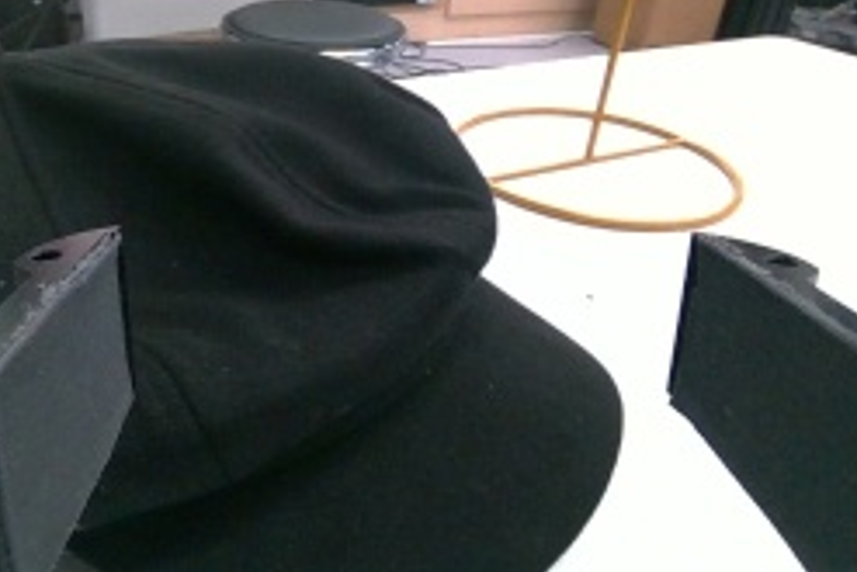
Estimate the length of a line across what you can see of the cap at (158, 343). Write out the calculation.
Real size: about 15.5 cm
Endpoints: (83, 556), (263, 46)
Size in pixels = sqrt((263 - 83)^2 + (556 - 46)^2) = 541 px
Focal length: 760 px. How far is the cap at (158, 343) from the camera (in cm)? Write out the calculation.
Depth = focal length * real size / size in pixels = 760 * 15.5 / 541 = 21.8 cm
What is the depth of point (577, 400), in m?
0.235
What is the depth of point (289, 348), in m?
0.192
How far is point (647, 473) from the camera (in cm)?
22.8
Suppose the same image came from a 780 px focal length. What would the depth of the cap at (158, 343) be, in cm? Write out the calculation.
Depth = focal length * real size / size in pixels = 780 * 15.5 / 541 = 22.3 cm
